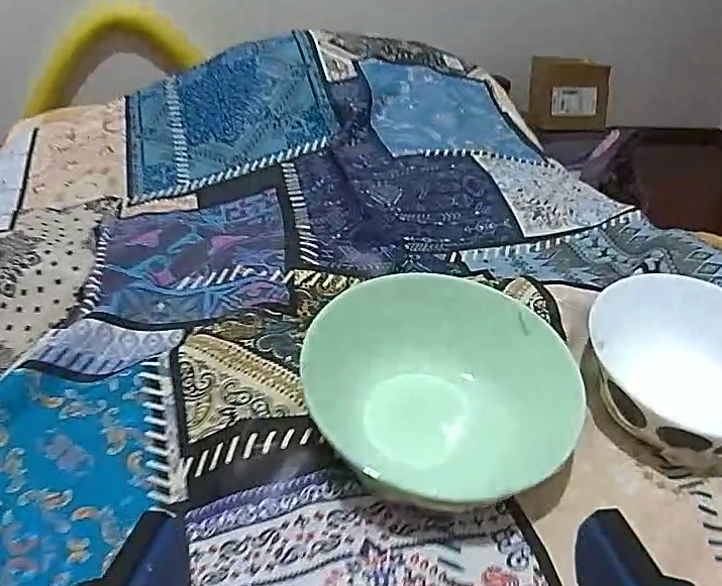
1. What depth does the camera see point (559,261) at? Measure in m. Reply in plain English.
Looking through the camera, point (559,261) is about 0.512 m away.
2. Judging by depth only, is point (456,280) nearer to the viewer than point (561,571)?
no
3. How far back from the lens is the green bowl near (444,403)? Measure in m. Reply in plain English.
The estimated depth of the green bowl near (444,403) from the camera is 0.345 m.
